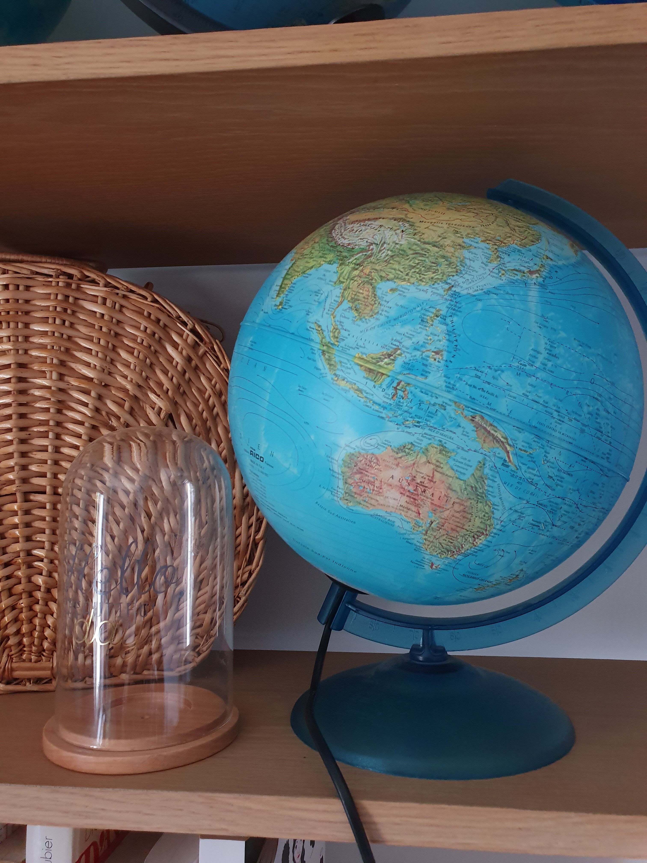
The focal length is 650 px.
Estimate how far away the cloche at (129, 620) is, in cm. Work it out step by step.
Edge pixels: (140, 428), (140, 772)
Physical span ≈ 24.5 cm
Span in pixels = 772 − 428 = 344 px
Distance = focal length × physical span ÷ span in pixels = 650 × 24.5 ÷ 344 = 46.3 cm
